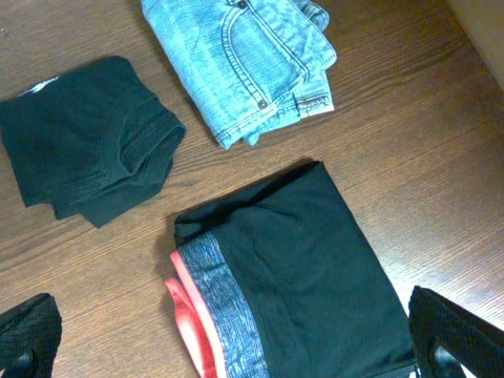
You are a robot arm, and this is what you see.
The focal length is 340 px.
The TCP reaches the blue garment @ (250, 51) after a tool-frame translation of 2.9 cm to the right, 5.3 cm up and 30.6 cm forward.
Lining my fingers up with the black garment @ (91, 131) takes a sideways move of 13.0 cm to the left.
Along the tool axis, the black garment @ (91, 131) sits beyond the tool tip by 25.8 cm.
